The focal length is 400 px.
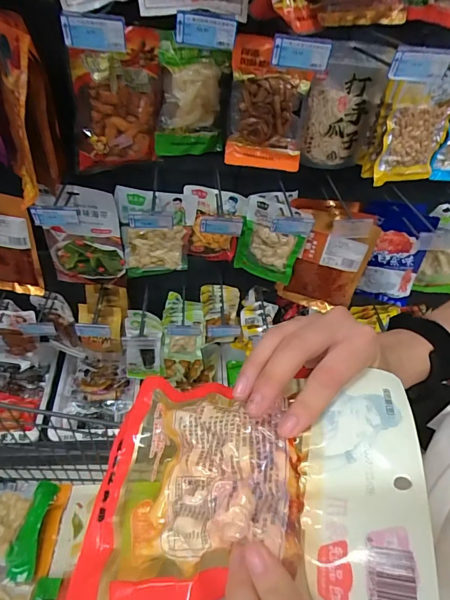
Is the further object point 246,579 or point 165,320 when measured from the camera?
point 165,320

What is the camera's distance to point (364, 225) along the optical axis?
83.7 cm

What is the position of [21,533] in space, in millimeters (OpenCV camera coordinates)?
(-403, 464, 795)

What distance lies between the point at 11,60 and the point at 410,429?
0.748 metres

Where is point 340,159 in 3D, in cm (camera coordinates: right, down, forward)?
(27.6, -33.6, 96.1)

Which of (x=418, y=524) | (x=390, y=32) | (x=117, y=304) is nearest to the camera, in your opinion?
(x=418, y=524)

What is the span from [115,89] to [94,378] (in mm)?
948

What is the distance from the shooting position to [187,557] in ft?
0.733

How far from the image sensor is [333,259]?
98.5 centimetres

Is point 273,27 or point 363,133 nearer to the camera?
point 273,27

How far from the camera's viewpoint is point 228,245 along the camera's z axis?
1064 mm

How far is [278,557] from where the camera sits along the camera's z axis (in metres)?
0.201

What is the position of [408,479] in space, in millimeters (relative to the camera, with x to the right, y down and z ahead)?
(97, 95, 212)

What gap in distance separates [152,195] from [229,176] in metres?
0.247

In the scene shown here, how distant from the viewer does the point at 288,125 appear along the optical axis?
34.35 inches

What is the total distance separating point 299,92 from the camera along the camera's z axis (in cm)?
80.6

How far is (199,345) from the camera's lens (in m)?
1.198

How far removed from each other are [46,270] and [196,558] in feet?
3.669

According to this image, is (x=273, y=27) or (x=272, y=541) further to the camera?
(x=273, y=27)

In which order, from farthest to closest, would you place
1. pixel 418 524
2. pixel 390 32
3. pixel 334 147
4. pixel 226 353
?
1. pixel 226 353
2. pixel 334 147
3. pixel 390 32
4. pixel 418 524

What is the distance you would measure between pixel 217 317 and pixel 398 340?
2.832ft

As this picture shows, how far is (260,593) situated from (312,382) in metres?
0.111

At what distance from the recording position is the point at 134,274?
106.3cm
